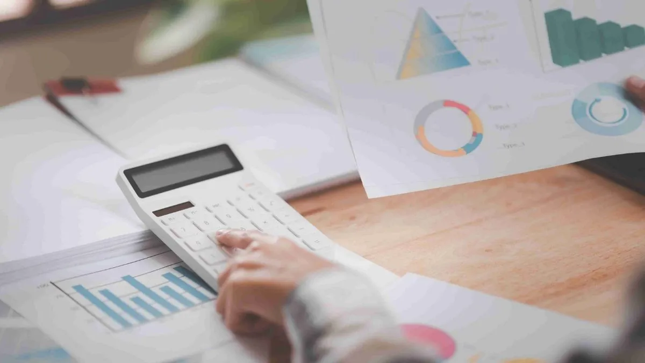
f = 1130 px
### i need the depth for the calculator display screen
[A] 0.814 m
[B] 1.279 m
A

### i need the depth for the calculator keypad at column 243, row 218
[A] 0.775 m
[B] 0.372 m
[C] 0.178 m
A

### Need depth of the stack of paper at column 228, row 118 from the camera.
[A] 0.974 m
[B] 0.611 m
A

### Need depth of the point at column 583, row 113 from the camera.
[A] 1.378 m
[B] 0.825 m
B

